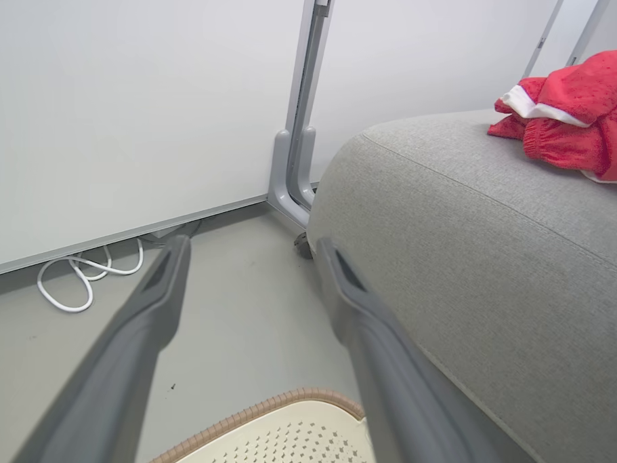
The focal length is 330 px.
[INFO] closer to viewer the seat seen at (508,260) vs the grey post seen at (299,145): The seat
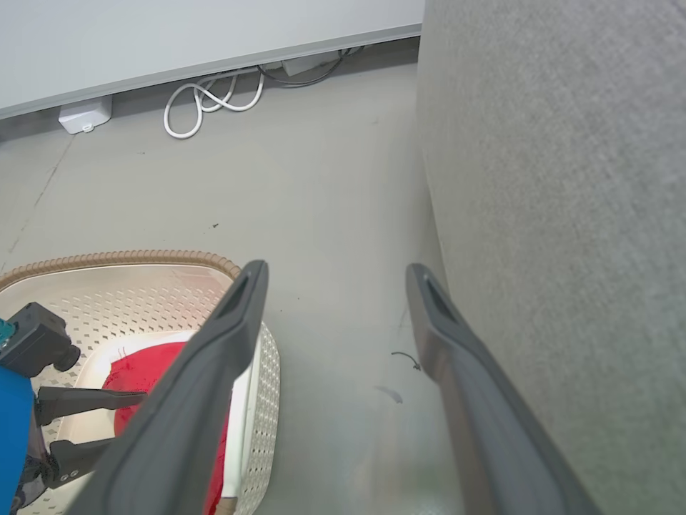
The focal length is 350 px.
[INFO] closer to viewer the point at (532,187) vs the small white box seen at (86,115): The point at (532,187)
